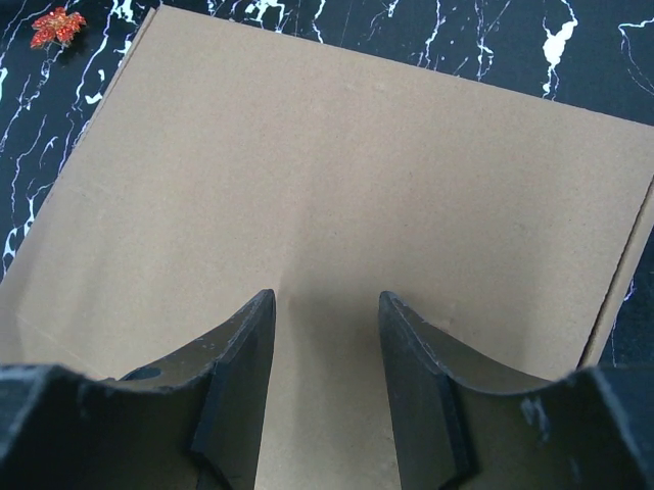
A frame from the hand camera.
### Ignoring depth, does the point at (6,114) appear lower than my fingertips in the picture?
no

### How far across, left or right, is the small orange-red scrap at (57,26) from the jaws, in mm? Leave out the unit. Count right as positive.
-221

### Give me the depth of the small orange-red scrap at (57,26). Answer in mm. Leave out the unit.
324

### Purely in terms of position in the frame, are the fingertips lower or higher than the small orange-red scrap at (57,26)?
lower

